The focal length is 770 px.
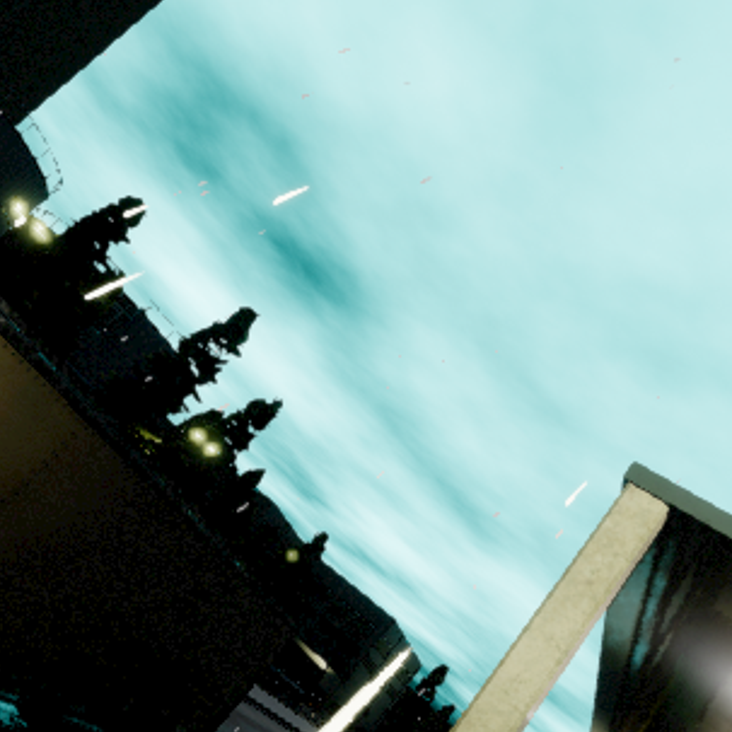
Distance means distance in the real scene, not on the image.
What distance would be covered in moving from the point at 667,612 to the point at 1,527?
5.79 metres

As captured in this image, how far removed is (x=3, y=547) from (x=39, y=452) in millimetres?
1035

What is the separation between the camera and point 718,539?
4.16 m

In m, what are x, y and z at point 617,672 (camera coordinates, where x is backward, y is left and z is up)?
(-7.50, -2.45, -2.99)

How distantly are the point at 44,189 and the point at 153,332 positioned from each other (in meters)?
12.9

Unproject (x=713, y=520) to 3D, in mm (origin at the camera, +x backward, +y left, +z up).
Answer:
(-4124, -1860, -830)

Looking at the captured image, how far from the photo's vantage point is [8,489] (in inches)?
276

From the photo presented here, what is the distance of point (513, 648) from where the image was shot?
400cm

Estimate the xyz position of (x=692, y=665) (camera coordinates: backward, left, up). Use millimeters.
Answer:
(-5905, -2501, -2301)

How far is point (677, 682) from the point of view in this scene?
6.45m

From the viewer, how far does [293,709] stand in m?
67.5

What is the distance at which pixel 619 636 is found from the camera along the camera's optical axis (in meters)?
6.60

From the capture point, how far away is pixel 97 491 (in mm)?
7943

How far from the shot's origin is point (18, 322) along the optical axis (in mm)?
6316

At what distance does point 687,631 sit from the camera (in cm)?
545
